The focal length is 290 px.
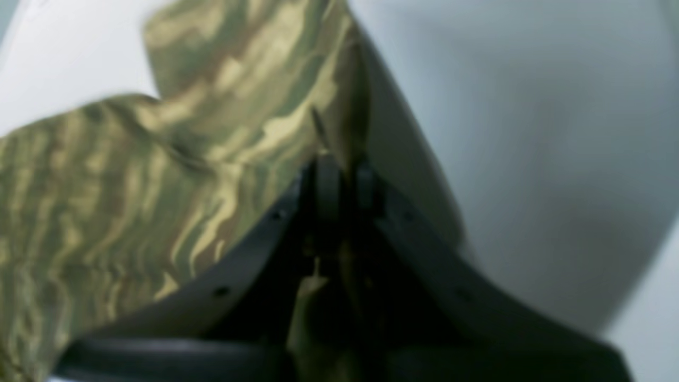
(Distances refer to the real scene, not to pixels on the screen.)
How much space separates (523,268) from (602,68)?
0.313 feet

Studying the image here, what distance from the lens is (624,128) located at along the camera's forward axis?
0.396 ft

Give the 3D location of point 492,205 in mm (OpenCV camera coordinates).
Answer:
(70, 6, 134)

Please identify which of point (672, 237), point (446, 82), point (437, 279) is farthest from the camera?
point (446, 82)

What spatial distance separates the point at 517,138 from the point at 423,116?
4.5cm

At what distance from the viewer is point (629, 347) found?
0.108m

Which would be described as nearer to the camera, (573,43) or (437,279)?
(437,279)

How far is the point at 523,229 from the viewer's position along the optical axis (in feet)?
0.421

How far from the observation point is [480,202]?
13.6 cm

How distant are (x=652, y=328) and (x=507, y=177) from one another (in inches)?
2.98

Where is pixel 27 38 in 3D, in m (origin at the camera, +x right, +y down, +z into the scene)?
(-0.431, -0.211, 0.391)

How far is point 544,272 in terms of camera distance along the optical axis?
4.83 inches

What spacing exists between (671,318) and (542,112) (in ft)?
0.305

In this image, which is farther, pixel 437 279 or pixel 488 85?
pixel 488 85

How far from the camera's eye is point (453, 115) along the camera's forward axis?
0.487 feet

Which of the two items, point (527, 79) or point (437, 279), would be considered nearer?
point (437, 279)

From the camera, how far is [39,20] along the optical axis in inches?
15.23

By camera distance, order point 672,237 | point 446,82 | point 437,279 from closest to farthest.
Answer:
point 437,279 < point 672,237 < point 446,82

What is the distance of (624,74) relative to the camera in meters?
0.124

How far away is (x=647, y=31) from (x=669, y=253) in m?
0.094

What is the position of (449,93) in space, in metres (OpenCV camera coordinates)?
(0.057, -0.051, 0.151)

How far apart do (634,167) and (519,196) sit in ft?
0.142

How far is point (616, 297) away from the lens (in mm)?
112
